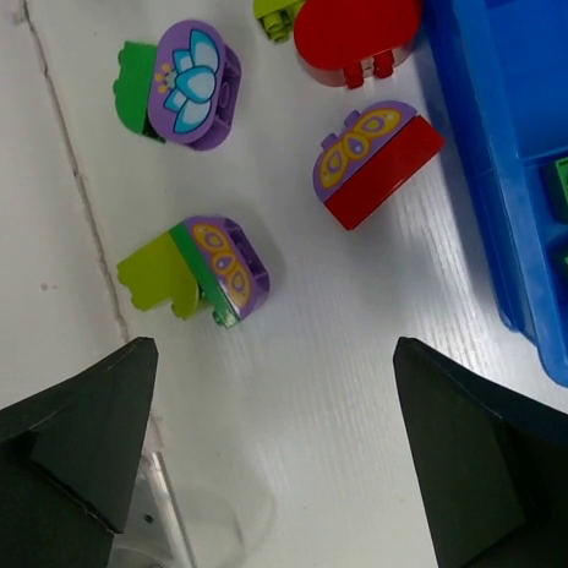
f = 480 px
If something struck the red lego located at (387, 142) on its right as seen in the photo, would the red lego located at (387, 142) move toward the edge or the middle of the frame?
the middle
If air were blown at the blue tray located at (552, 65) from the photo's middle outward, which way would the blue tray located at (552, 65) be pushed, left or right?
right
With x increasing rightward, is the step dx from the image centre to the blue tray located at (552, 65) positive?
yes
